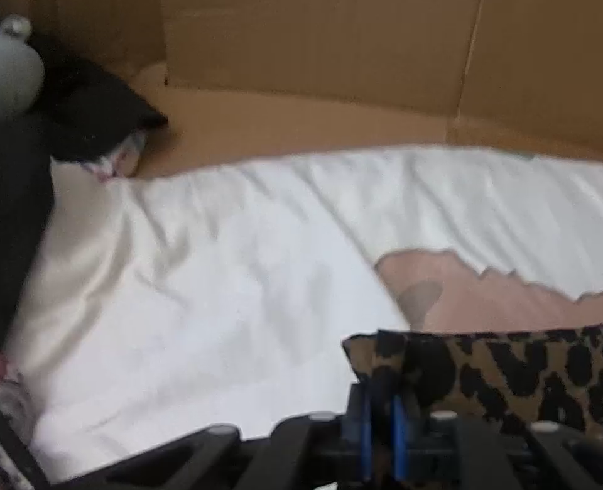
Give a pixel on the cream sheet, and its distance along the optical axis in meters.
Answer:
(257,269), 0.258 meters

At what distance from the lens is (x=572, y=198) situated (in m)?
0.297

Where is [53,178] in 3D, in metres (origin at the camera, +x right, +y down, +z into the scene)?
(-0.155, -0.043, 0.258)

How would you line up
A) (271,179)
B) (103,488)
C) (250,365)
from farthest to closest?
(271,179) > (250,365) > (103,488)

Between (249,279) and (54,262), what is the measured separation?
0.377 ft

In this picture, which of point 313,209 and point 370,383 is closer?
point 370,383

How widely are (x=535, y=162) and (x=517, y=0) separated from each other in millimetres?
130

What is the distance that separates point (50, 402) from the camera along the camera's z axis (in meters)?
0.206

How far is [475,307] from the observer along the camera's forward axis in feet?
0.787

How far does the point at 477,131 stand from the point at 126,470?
0.378 metres

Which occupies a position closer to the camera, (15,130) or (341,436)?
(341,436)

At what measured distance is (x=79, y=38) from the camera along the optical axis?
38.7 cm

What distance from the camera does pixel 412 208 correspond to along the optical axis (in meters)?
0.283

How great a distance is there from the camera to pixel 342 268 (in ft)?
0.826

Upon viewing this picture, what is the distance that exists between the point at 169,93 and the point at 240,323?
274 mm

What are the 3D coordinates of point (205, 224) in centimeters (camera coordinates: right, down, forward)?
(-5.9, -1.3, 27.8)

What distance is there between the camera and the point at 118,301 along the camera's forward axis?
0.246m

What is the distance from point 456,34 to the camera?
33.1 centimetres
